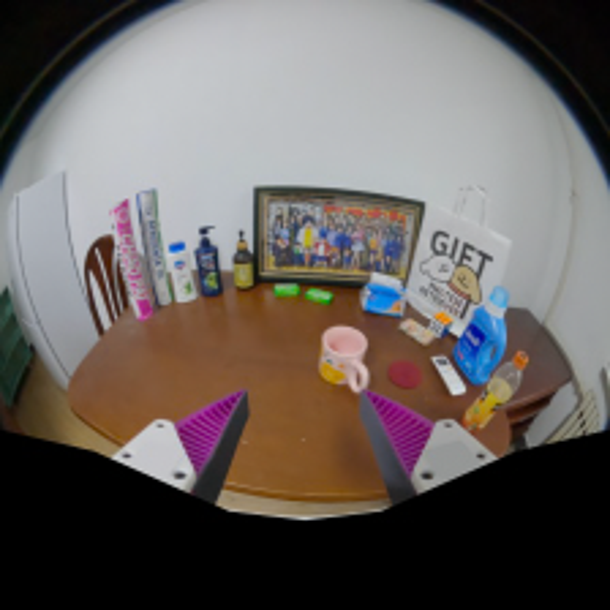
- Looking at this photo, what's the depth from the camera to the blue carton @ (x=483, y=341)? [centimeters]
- ~45.9 cm.
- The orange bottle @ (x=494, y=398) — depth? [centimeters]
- ~31.7 cm.
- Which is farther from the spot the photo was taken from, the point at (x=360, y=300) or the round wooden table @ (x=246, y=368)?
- The point at (x=360, y=300).
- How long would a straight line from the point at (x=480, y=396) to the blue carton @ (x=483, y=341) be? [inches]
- ~6.3 in.
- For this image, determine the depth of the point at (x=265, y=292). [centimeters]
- ~82.1 cm.
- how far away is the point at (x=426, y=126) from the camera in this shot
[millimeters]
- ~588 mm.
